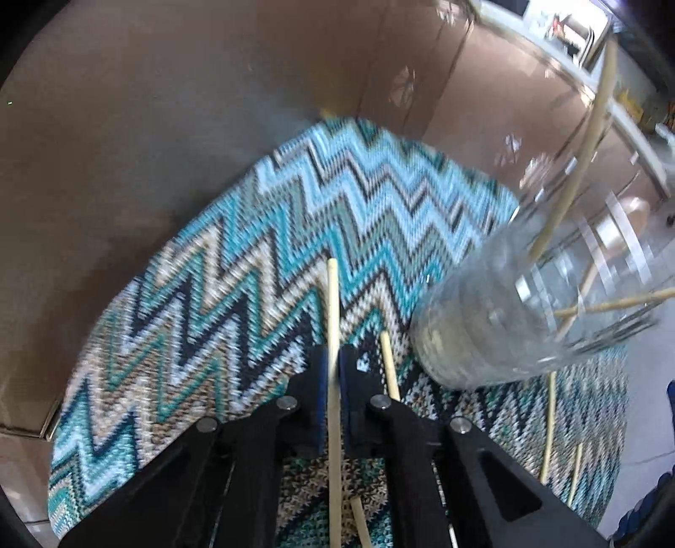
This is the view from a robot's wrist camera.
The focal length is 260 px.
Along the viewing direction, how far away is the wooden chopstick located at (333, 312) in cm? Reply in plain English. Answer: The camera is 14.2 cm from the wooden chopstick located at (333, 312).
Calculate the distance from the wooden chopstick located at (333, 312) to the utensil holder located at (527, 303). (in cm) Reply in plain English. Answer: Roughly 9.8 cm.
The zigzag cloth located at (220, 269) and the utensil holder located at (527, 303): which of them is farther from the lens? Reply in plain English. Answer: The more distant is the zigzag cloth.
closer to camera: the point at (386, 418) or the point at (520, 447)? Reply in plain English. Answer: Closer: the point at (386, 418)
